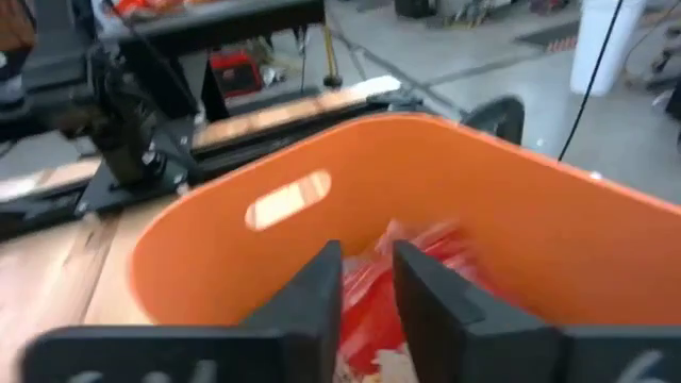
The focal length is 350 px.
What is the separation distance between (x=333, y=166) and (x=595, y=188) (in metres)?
0.140

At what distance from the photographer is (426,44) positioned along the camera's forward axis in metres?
3.208

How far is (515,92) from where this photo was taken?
2206 mm

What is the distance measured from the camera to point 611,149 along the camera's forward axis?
1.620 metres

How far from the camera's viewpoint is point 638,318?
0.475 feet

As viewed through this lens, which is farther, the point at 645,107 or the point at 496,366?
the point at 645,107

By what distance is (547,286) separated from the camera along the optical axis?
0.591 feet

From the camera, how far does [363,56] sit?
3.226m

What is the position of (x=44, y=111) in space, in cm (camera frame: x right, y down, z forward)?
(-27.1, -7.6, 31.4)

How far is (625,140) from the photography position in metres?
1.658

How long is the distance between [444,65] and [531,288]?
286.7 centimetres

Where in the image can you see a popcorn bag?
[369, 311]

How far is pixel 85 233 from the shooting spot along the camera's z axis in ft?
1.255

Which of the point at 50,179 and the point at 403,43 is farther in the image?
the point at 403,43

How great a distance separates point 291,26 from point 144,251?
602 mm

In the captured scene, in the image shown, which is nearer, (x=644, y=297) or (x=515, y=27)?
(x=644, y=297)

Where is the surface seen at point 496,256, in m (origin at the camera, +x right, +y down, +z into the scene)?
(0.095, 0.038, 0.206)

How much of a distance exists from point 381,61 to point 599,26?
5.167 ft
